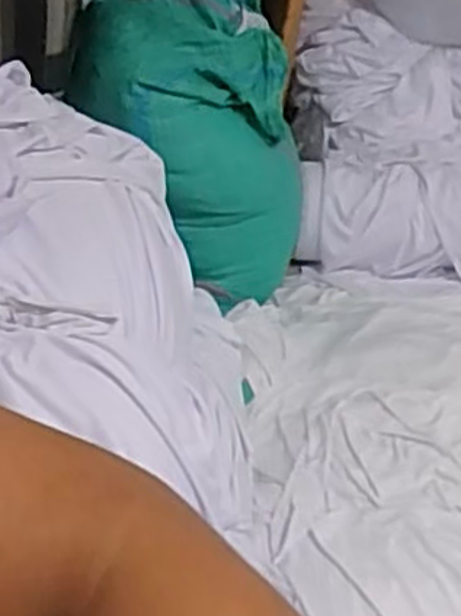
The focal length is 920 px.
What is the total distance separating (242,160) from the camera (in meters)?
1.594

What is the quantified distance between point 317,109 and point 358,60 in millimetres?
138

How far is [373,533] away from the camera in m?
1.384

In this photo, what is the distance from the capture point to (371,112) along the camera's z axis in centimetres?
195.3

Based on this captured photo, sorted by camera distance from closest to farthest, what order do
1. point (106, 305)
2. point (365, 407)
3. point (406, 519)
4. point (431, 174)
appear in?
point (106, 305) → point (406, 519) → point (365, 407) → point (431, 174)

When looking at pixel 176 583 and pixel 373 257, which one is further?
pixel 373 257

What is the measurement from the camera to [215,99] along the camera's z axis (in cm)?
153.7

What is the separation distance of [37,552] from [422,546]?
113.1 cm

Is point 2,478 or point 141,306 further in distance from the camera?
point 141,306

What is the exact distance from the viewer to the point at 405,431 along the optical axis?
1499 millimetres

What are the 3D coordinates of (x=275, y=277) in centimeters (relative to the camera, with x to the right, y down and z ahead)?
(8.2, -5.8, 170.7)

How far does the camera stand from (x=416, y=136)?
6.374 ft

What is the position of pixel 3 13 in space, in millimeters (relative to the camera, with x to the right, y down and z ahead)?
(-357, -462, 1398)

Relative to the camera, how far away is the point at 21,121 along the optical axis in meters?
1.074

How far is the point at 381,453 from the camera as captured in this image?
147.1cm

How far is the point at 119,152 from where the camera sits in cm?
113.8

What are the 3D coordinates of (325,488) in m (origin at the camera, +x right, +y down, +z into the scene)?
(0.140, 0.268, 1.443)

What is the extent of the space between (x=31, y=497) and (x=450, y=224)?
63.86 inches

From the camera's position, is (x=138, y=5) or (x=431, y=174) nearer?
(x=138, y=5)

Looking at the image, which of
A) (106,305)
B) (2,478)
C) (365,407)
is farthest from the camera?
(365,407)

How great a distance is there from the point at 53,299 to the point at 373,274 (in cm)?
113.2

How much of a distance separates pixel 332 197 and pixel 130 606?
5.098ft

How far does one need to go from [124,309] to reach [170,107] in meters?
0.683
